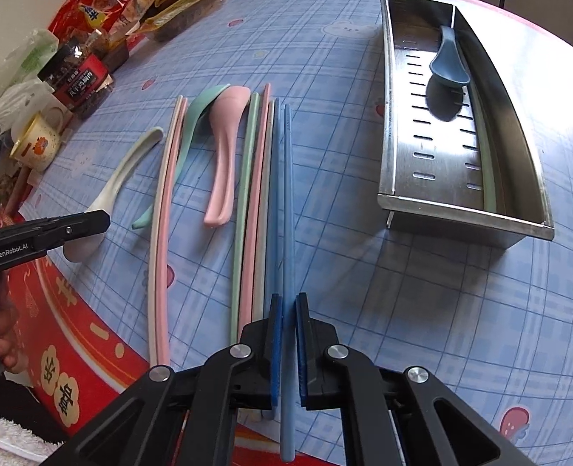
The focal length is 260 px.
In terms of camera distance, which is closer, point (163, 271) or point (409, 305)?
point (409, 305)

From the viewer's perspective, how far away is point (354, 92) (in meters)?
0.186

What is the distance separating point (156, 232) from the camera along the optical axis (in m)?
0.163

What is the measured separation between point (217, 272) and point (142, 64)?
42.8cm

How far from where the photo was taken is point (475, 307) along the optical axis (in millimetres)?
112

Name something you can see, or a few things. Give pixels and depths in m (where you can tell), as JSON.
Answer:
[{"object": "steel utensil tray", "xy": [390, 120], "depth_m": 0.119}, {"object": "mug", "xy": [35, 147]}, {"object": "blue plaid tablecloth", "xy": [436, 291], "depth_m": 0.122}, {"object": "blue spoon", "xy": [448, 64], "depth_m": 0.157}]

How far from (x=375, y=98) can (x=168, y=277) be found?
0.670ft

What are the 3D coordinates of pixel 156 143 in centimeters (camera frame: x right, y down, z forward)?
(-12.8, -8.9, 22.5)

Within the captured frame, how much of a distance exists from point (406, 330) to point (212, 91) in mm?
223

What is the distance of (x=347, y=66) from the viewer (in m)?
0.201

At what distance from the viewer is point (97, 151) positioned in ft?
0.861

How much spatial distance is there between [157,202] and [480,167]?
0.227 m

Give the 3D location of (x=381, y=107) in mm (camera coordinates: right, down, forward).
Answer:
(73, -96, 174)

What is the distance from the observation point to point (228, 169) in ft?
0.583

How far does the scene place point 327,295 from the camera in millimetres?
137

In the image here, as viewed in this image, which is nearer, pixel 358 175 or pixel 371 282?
pixel 371 282

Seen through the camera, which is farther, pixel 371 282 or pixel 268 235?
pixel 268 235

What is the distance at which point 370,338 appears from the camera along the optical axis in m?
0.123
